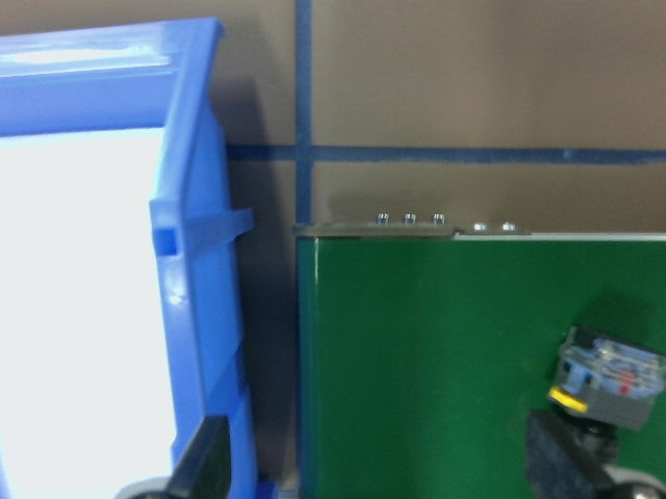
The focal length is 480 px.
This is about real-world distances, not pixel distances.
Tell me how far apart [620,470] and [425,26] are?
275mm

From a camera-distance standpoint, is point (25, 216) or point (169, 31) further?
point (25, 216)

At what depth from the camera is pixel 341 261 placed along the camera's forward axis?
0.243m

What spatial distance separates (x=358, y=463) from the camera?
25.7cm

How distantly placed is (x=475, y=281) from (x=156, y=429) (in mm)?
213

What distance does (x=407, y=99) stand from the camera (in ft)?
0.991

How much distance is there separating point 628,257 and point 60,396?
1.094 feet

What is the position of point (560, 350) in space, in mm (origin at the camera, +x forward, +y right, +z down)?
(249, 116, 51)

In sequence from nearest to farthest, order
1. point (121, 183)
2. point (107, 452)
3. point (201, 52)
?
point (201, 52) → point (121, 183) → point (107, 452)

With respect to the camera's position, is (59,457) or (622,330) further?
(59,457)

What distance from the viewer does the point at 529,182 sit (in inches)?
12.14

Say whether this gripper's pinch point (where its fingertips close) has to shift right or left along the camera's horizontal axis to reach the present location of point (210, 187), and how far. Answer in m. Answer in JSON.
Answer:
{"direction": "left", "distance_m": 0.078}

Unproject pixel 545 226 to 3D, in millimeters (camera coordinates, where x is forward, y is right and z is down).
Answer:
(312, 136, -16)

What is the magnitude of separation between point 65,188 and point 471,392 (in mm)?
257

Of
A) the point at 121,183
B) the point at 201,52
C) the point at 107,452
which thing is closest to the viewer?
the point at 201,52

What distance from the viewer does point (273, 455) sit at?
337mm

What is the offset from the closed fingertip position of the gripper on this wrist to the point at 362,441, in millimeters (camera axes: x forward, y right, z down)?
(95, 2, 43)

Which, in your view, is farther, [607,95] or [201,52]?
[607,95]

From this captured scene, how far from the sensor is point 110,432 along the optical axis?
30.1 centimetres

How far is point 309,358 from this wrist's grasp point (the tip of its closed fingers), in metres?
0.095

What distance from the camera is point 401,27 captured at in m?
0.296

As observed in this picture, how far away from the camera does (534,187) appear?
1.013 feet

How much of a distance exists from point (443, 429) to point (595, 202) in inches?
6.92

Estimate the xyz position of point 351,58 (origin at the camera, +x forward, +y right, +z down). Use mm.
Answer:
(299, 10, -120)

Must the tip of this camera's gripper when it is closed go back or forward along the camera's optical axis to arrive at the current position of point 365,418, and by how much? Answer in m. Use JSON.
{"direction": "forward", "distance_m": 0.094}

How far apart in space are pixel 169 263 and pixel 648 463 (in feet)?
0.869

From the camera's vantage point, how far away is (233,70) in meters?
0.301
